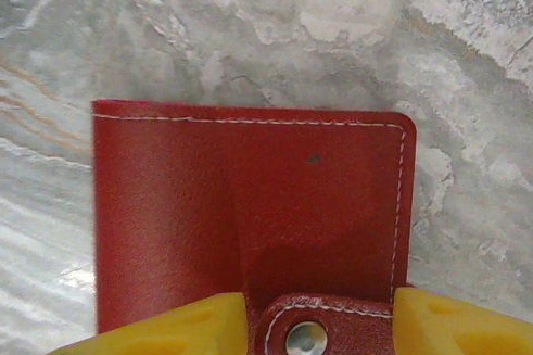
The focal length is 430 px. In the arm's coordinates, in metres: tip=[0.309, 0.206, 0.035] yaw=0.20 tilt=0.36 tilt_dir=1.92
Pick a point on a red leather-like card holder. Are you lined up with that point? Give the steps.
Red leather-like card holder: at (250, 204)
Where the gripper would land: (321, 303)
Error right in the image ≈ -0.016 m
Error up in the image ≈ 0.022 m
Image right, in the arm's axes = (cos(yaw), sin(yaw)) = (cos(0.20), sin(0.20)) = (0.980, 0.199)
Image up, in the arm's axes = (-sin(yaw), cos(yaw)) = (-0.199, 0.980)
Move = error right × image right + error up × image up = -0.016 × (0.980, 0.199) + 0.022 × (-0.199, 0.980) = (-0.020, 0.018) m
Target = tip + move = (0.309, 0.206) + (-0.020, 0.018) = (0.289, 0.224) m
Distance to move = √((-0.020)² + 0.018²) = 0.027 m
Lined up (within 0.02 m)? 0.027 ≥ 0.02, so no
